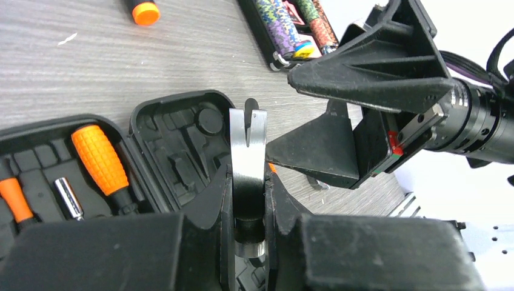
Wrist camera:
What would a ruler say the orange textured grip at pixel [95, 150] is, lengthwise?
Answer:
The maximum extent of the orange textured grip at pixel [95, 150] is roughly 2.4 inches.
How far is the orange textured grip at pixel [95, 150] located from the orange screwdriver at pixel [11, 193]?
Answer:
Taking depth into account, the orange textured grip at pixel [95, 150] and the orange screwdriver at pixel [11, 193] are 2.4 inches apart.
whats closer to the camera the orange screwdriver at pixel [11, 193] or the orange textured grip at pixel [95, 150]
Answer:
Of the orange screwdriver at pixel [11, 193] and the orange textured grip at pixel [95, 150], the lower depth value goes to the orange screwdriver.
